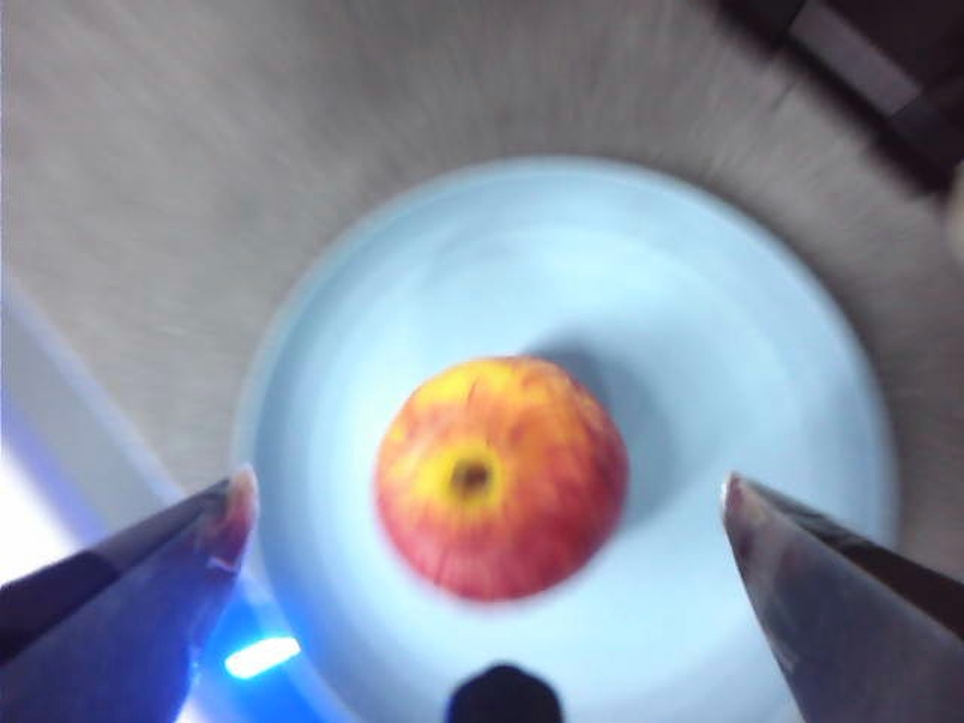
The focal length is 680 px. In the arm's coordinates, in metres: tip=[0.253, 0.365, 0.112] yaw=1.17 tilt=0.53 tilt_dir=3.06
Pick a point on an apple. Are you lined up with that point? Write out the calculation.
Apple: at (503, 467)
Where the gripper would land: (517, 482)
Error right in the image ≈ -0.003 m
Error up in the image ≈ 0.003 m
Image right, in the arm's axes = (cos(yaw), sin(yaw)) = (cos(1.17), sin(1.17)) = (0.390, 0.921)
Image up, in the arm's axes = (-sin(yaw), cos(yaw)) = (-0.921, 0.390)
Move = error right × image right + error up × image up = -0.003 × (0.390, 0.921) + 0.003 × (-0.921, 0.390) = (-0.004, -0.002) m
Target = tip + move = (0.253, 0.365) + (-0.004, -0.002) = (0.249, 0.363) m
Distance to move = √((-0.004)² + (-0.002)²) = 0.004 m
Lined up (within 0.02 m)? 0.004 < 0.02, so yes
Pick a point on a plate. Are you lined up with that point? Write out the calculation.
Plate: at (607, 270)
Where the gripper would land: (517, 482)
Error right in the image ≈ 0.023 m
Error up in the image ≈ 0.067 m
Image right, in the arm's axes = (cos(yaw), sin(yaw)) = (cos(1.17), sin(1.17)) = (0.390, 0.921)
Image up, in the arm's axes = (-sin(yaw), cos(yaw)) = (-0.921, 0.390)
Move = error right × image right + error up × image up = 0.023 × (0.390, 0.921) + 0.067 × (-0.921, 0.390) = (-0.053, 0.047) m
Target = tip + move = (0.253, 0.365) + (-0.053, 0.047) = (0.200, 0.412) m
Distance to move = √((-0.053)² + 0.047²) = 0.071 m
Lined up (within 0.02 m)? 0.071 ≥ 0.02, so no
